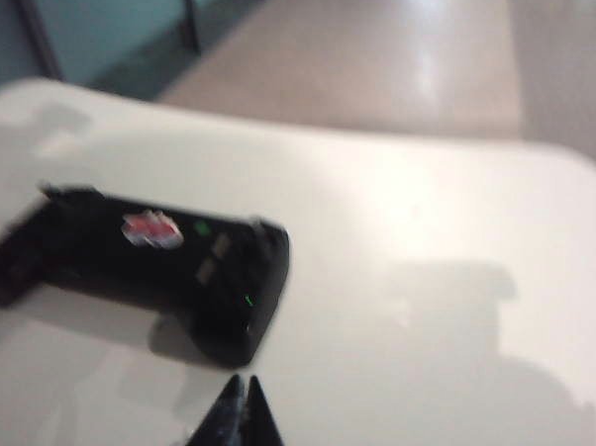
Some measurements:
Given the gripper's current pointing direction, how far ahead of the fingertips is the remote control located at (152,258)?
19.5cm
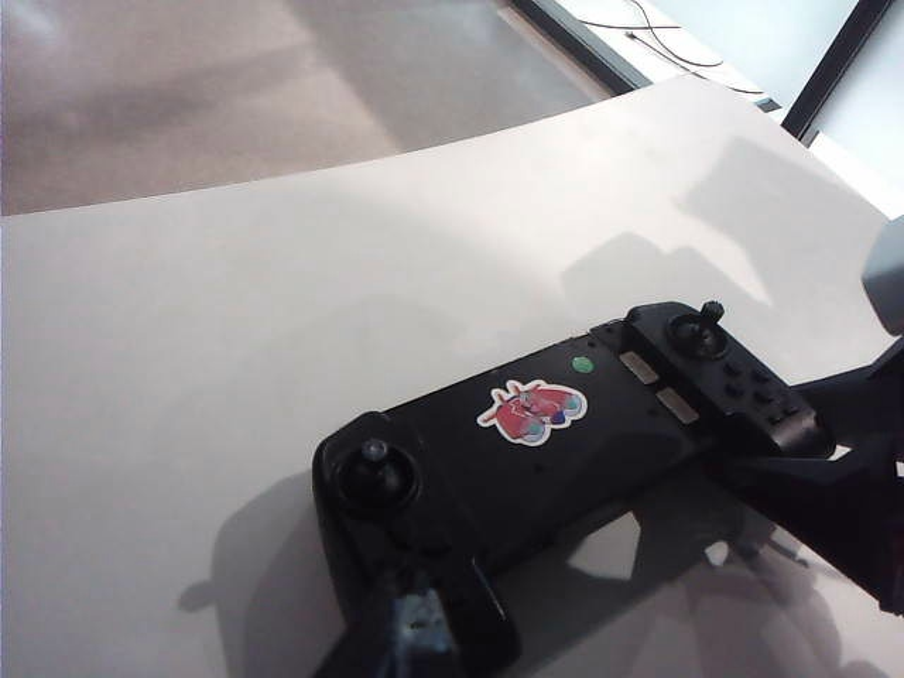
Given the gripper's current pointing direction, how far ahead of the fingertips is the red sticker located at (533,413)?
16.4cm
